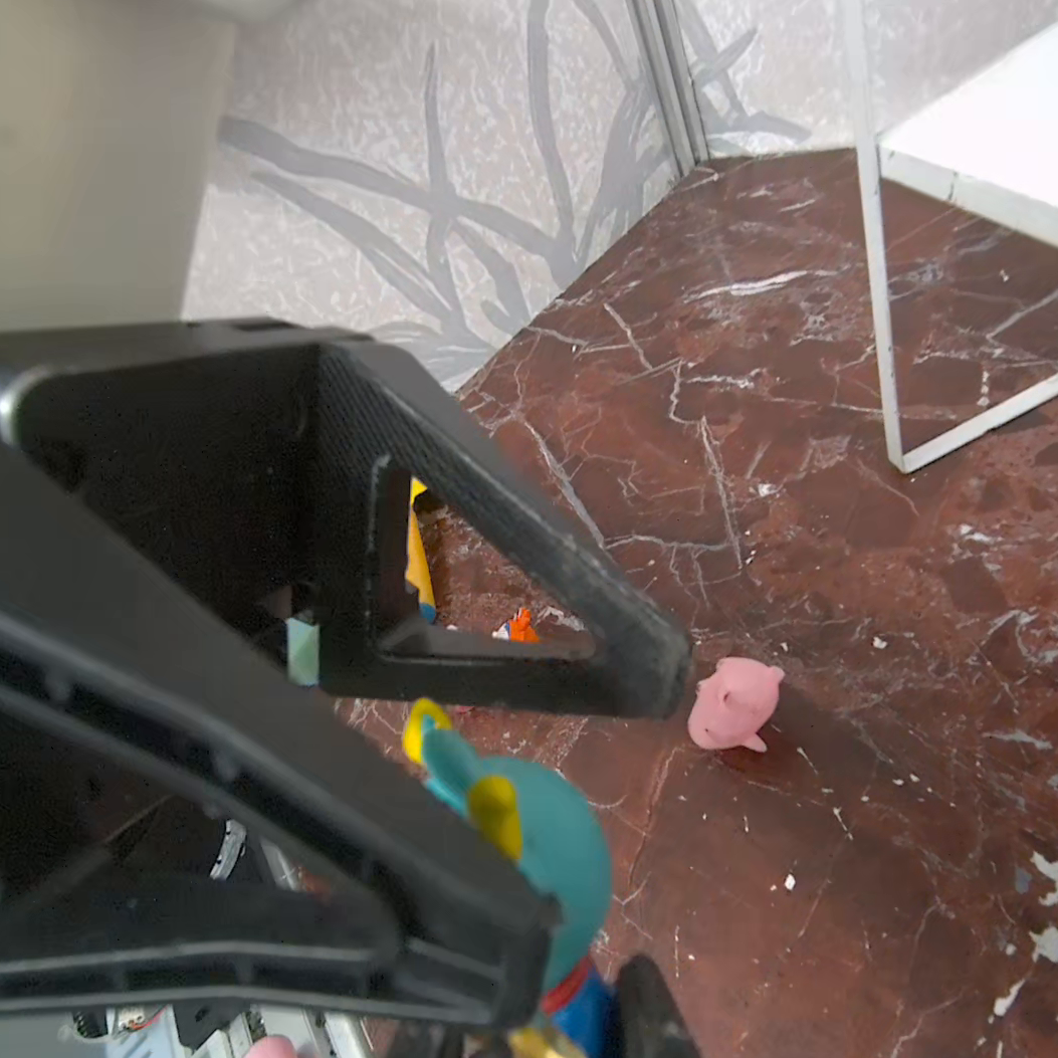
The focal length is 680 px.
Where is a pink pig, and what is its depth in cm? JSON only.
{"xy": [732, 708], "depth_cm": 29.7}
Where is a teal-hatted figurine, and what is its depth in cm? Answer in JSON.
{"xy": [579, 1002], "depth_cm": 7.8}
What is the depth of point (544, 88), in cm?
68.5
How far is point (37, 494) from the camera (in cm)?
6.6
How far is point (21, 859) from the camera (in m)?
0.081
